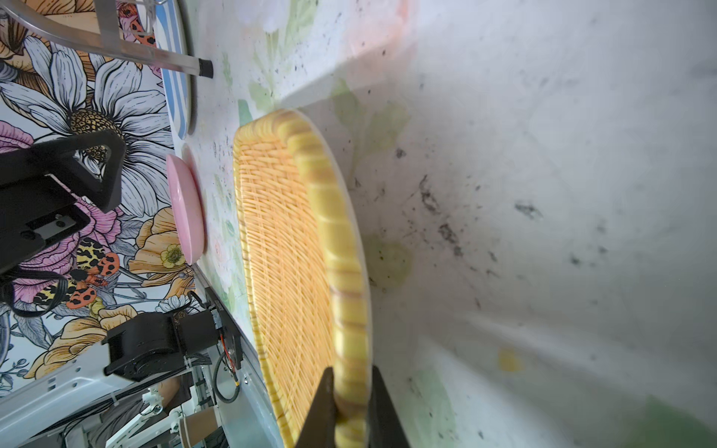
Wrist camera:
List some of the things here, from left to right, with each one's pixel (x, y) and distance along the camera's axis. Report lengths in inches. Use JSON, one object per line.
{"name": "metal rack", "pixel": [108, 43], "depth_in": 8.5}
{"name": "blue striped plate", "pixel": [169, 34], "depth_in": 14.9}
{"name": "pink bowl", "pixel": [186, 206], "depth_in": 16.2}

